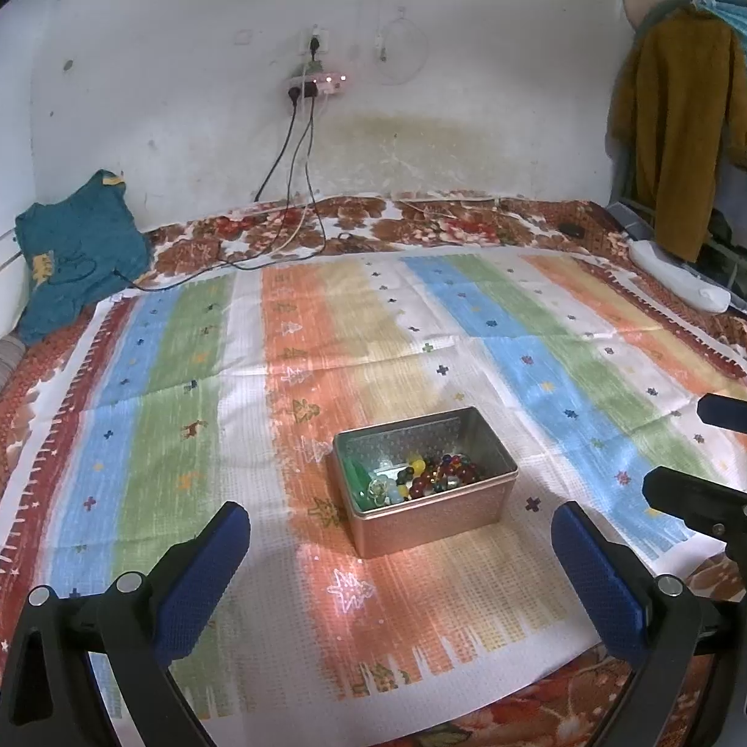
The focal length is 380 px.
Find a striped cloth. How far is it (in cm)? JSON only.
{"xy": [331, 341], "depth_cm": 55.8}
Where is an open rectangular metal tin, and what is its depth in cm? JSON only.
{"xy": [429, 524], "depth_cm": 29.8}
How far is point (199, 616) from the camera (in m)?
0.07
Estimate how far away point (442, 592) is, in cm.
27.3
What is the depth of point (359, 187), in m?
1.04
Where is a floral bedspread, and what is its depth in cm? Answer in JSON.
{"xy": [454, 220], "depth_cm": 102.3}
